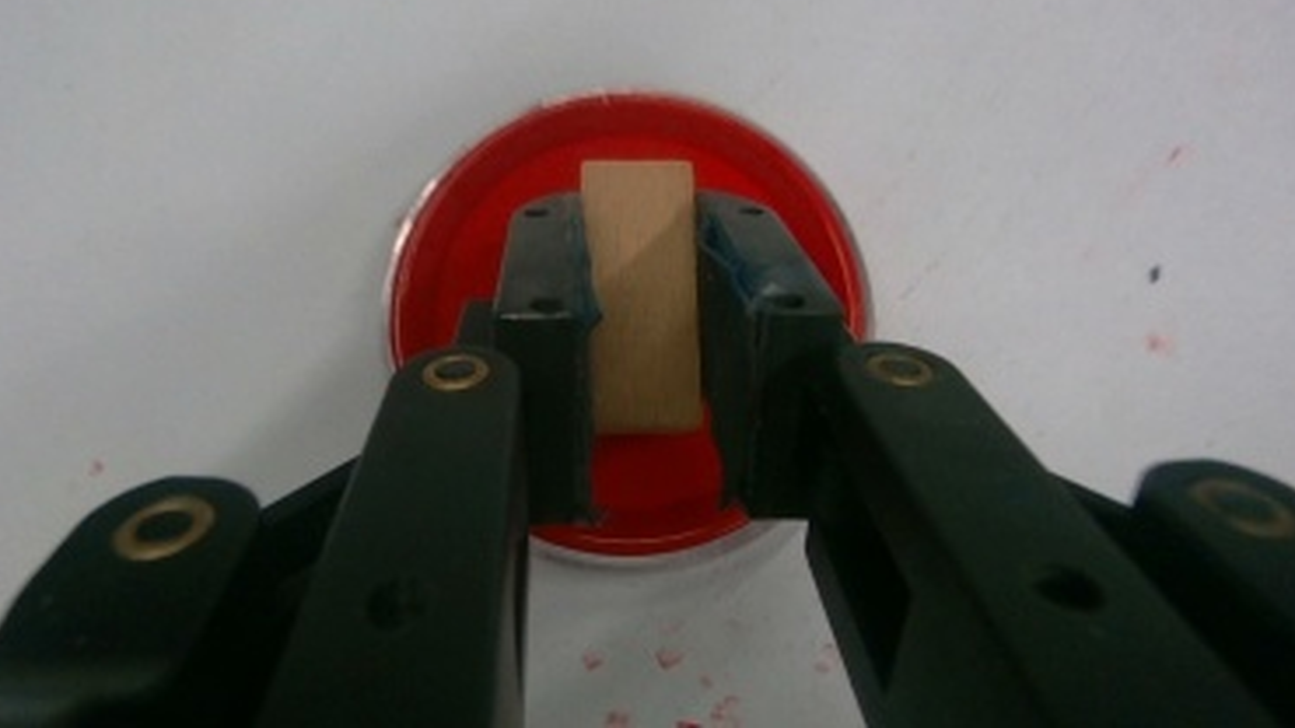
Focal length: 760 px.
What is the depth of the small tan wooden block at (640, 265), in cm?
10.6
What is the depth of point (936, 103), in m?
0.146
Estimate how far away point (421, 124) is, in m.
0.146
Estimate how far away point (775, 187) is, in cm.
12.8
